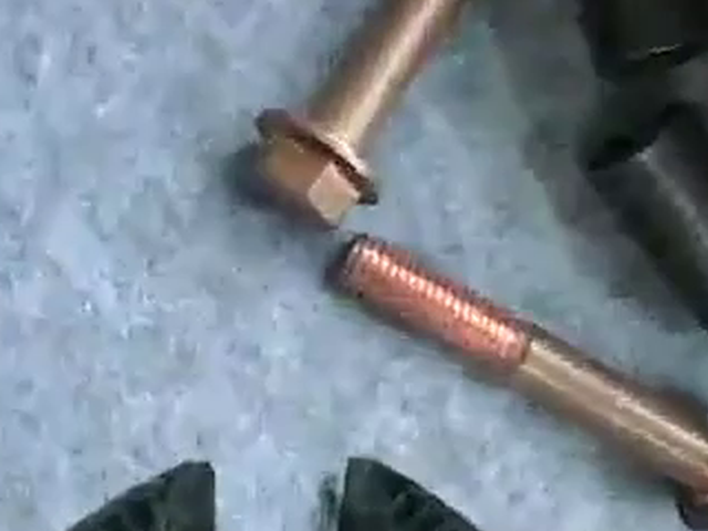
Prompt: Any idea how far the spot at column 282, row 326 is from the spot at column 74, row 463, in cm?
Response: 3.6 cm

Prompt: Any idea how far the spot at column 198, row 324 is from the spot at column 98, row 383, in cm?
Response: 1.7 cm

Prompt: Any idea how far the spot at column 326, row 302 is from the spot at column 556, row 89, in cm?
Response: 5.0 cm

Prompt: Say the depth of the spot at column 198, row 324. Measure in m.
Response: 0.148 m

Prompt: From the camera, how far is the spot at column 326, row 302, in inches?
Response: 6.0 in

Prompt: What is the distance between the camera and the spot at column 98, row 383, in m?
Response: 0.145 m

